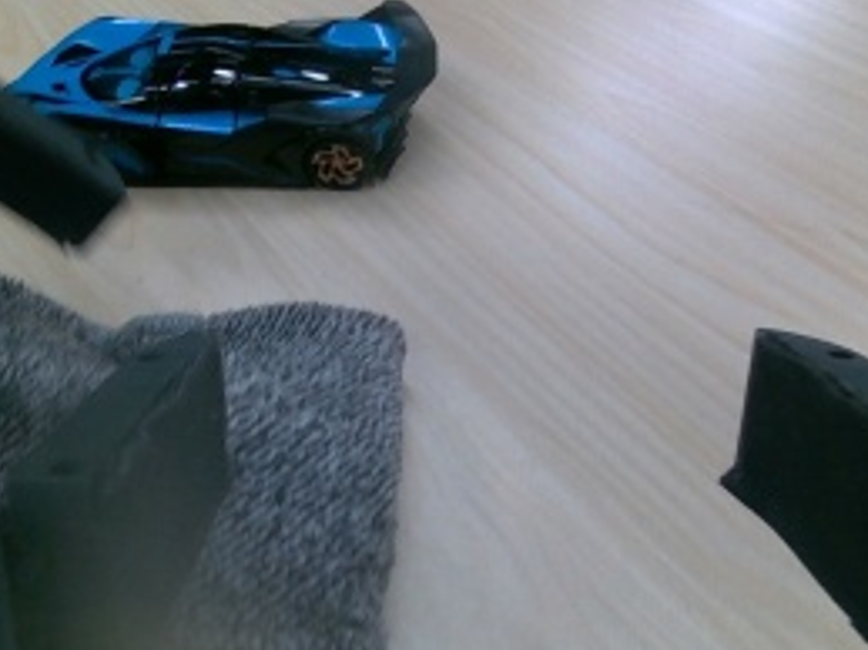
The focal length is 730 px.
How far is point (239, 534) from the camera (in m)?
0.154
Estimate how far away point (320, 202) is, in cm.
24.4
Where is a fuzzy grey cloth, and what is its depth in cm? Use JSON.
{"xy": [279, 621], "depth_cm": 15.1}
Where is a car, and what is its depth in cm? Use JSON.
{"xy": [209, 102], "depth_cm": 23.6}
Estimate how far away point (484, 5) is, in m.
0.327
